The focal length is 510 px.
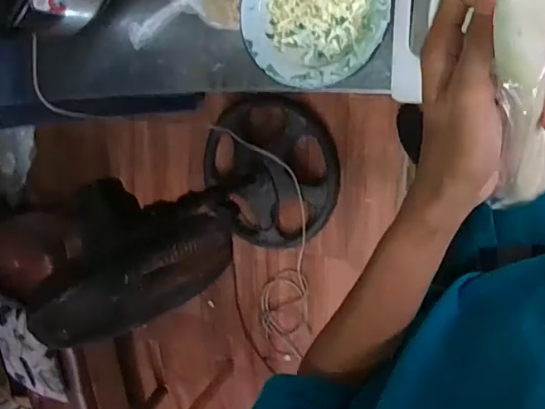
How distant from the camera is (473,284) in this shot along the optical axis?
1.224ft

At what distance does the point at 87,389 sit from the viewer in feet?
5.74

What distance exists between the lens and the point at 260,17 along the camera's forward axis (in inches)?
26.82

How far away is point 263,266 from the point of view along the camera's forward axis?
1.70 meters

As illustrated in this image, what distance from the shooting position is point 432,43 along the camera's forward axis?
261mm

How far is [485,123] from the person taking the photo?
24.4 centimetres

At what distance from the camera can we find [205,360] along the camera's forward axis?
1.90 m
